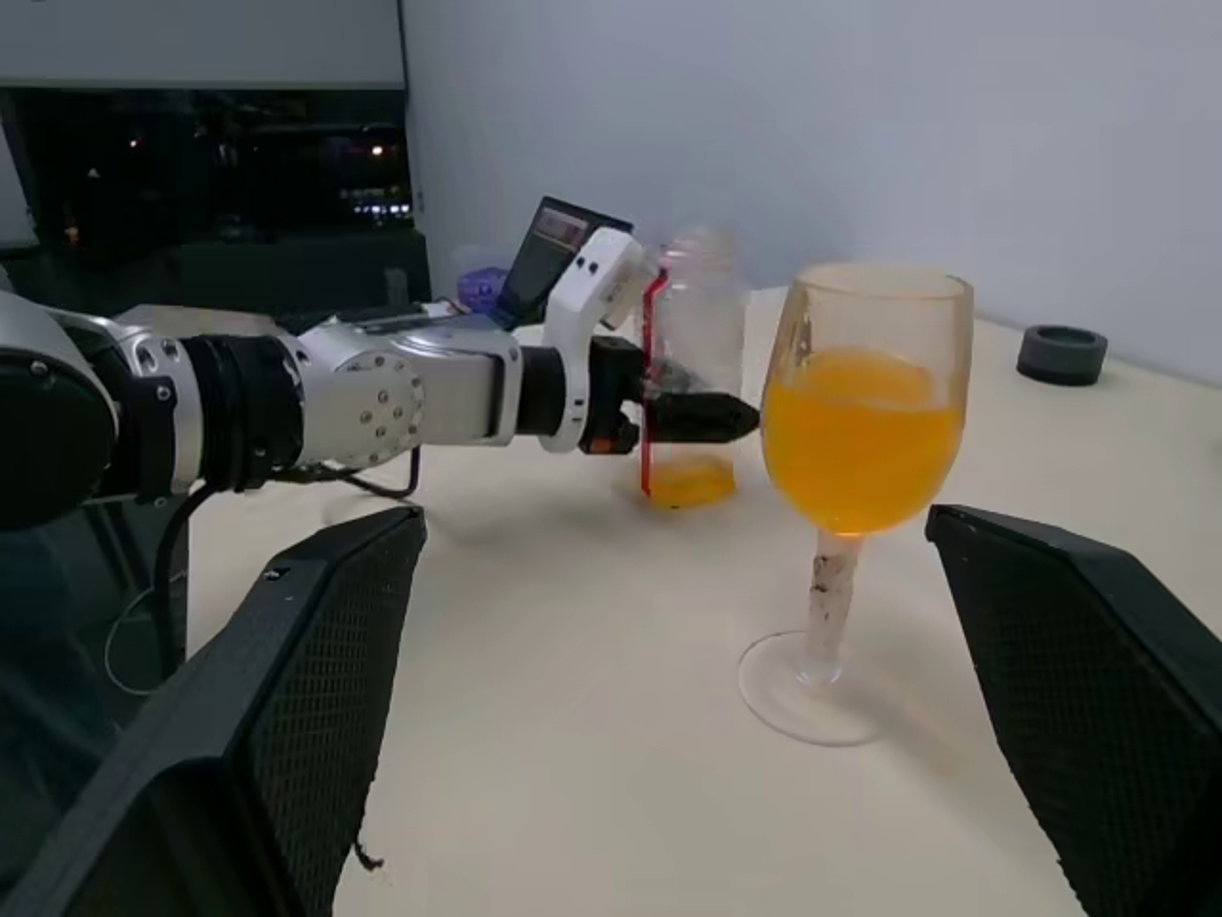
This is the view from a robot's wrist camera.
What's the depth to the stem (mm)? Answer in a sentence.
The estimated depth of the stem from the camera is 275 millimeters.

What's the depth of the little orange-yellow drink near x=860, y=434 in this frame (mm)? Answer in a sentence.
Looking through the camera, the little orange-yellow drink near x=860, y=434 is about 237 millimeters away.

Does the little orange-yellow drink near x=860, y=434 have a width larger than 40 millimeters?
Yes

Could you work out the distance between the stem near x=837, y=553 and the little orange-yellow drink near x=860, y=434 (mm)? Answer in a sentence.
The straight-line distance between the stem near x=837, y=553 and the little orange-yellow drink near x=860, y=434 is 57 millimeters.

